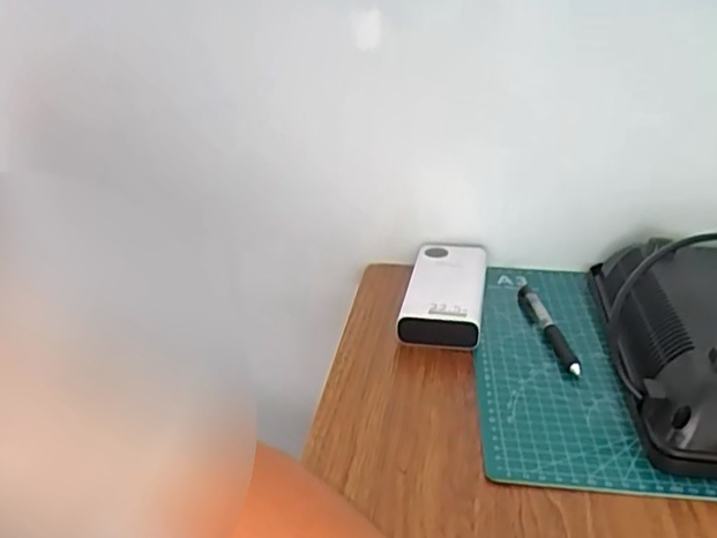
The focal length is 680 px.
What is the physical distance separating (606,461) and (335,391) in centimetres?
18.9

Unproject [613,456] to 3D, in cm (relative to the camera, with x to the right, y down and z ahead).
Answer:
(16.4, 12.0, 43.3)

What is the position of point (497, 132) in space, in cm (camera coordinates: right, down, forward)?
(12.5, -12.3, 61.0)

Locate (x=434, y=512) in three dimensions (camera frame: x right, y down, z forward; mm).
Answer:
(44, 142, 393)

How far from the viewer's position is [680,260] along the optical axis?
59.8cm

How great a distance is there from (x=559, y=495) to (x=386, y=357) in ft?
0.573

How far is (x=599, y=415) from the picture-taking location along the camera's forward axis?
47.2 cm

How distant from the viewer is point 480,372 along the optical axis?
516 mm

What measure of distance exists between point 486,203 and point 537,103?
305 mm

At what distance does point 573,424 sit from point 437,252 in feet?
0.793

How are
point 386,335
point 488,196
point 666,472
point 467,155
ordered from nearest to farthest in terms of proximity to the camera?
point 666,472
point 386,335
point 467,155
point 488,196

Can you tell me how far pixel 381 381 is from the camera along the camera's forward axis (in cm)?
51.1

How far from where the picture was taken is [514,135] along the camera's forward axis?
602 millimetres

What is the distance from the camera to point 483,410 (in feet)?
1.567

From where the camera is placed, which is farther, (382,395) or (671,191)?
(671,191)

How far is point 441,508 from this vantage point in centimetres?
39.5

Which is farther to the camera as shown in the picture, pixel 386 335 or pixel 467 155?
pixel 467 155

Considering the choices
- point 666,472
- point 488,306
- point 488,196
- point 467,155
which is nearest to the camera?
point 666,472

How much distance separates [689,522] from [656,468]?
39mm

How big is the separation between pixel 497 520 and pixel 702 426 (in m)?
0.144

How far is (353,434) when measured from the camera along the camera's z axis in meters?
0.461

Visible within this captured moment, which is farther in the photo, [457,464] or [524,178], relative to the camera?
[524,178]

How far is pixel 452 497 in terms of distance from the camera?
0.404 metres
